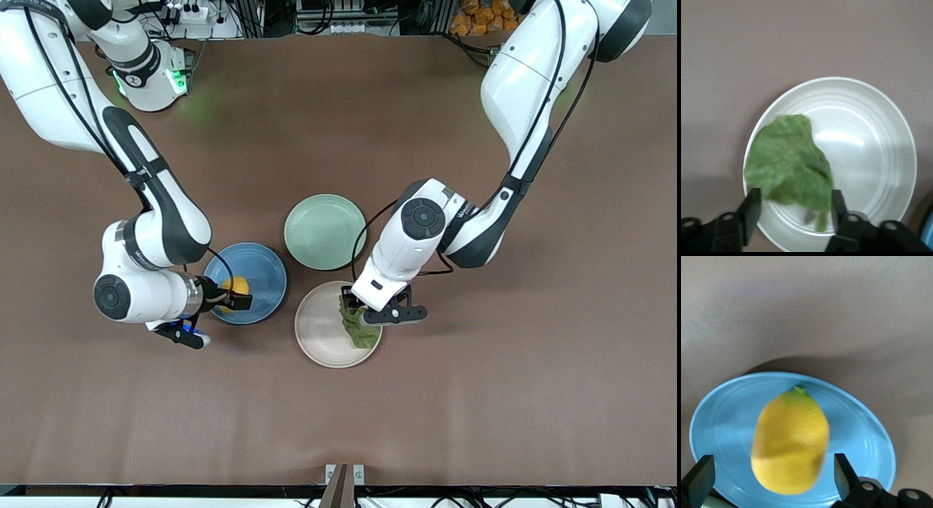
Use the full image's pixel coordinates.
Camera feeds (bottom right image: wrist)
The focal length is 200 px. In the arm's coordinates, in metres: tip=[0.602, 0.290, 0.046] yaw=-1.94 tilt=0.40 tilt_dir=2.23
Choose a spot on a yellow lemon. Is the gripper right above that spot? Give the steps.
Yellow lemon: pixel (790, 439)
Going straight down, the gripper lands at: (774, 456)
Gap right in the picture ≈ 0.013 m
Gap up in the picture ≈ 0.020 m
Picture right, in the arm's axes = (cos(yaw), sin(yaw)) = (cos(-1.94), sin(-1.94)) = (-0.361, -0.933)
Picture up, in the arm's axes = (-sin(yaw), cos(yaw)) = (0.933, -0.361)
Move = gap right × picture right + gap up × picture up = 0.013 × (-0.361, -0.933) + 0.020 × (0.933, -0.361) = (0.014, -0.019) m
New position = tip + move = (0.602, 0.290) + (0.014, -0.019) = (0.616, 0.271) m
Distance to move = √(0.014² + (-0.019)²) = 0.024 m
Lined up (within 0.02 m)? 0.024 ≥ 0.02, so no
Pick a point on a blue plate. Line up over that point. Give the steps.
Blue plate: pixel (718, 423)
Going straight down, the gripper lands at: (774, 456)
Gap right in the picture ≈ -0.076 m
Gap up in the picture ≈ -0.010 m (measured parallel to the ground, though from here the point appears above the landing spot)
Picture right, in the arm's axes = (cos(yaw), sin(yaw)) = (cos(-1.94), sin(-1.94)) = (-0.361, -0.933)
Picture up, in the arm's axes = (-sin(yaw), cos(yaw)) = (0.933, -0.361)
Move = gap right × picture right + gap up × picture up = -0.076 × (-0.361, -0.933) + (-0.010) × (0.933, -0.361) = (0.018, 0.075) m
New position = tip + move = (0.602, 0.290) + (0.018, 0.075) = (0.620, 0.365) m
Distance to move = √(0.018² + 0.075²) = 0.077 m
Already lined up (within 0.02 m)? 0.077 ≥ 0.02, so no
